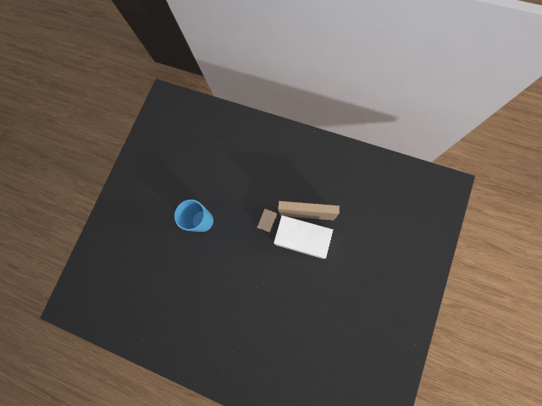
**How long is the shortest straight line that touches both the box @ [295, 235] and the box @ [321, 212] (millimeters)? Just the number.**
9

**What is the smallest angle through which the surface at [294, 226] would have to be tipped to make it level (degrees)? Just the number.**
0

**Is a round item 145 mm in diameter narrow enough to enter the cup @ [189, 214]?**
nope

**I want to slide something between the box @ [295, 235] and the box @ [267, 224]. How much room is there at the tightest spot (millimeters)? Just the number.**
20

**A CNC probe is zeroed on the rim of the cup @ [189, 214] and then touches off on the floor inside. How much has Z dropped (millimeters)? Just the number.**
99

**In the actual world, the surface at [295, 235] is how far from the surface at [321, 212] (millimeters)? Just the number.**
85

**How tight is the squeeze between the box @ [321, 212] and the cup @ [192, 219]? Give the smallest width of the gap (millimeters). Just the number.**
176

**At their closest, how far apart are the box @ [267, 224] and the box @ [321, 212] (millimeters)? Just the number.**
9

